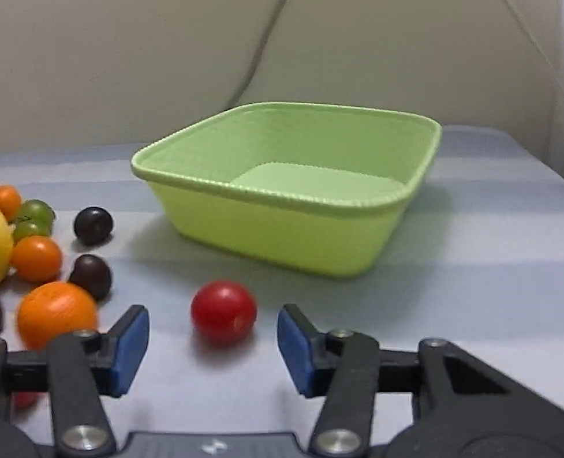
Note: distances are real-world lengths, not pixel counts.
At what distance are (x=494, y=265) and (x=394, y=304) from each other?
0.07 metres

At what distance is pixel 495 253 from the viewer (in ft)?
0.79

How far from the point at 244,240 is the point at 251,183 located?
4.44 inches

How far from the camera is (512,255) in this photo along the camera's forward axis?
23.9 cm

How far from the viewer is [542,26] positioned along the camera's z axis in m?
0.39

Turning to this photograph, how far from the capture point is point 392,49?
42.5cm

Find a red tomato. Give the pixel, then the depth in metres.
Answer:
[223,311], 0.181 metres

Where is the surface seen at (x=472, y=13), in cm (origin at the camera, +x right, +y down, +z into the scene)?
(21.9, -23.0, 39.6)

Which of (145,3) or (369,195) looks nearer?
(369,195)

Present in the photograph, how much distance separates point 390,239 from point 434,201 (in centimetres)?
6.6

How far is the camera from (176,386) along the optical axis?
0.17 meters

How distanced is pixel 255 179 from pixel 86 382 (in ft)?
0.92

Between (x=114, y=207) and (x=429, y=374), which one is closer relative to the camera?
(x=429, y=374)

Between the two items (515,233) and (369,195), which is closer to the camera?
(515,233)

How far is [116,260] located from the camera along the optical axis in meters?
0.25

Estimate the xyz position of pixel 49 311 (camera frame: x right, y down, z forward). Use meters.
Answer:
(-0.101, 0.038, 0.167)

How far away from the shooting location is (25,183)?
37.8 cm

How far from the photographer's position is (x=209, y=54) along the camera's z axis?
434 mm
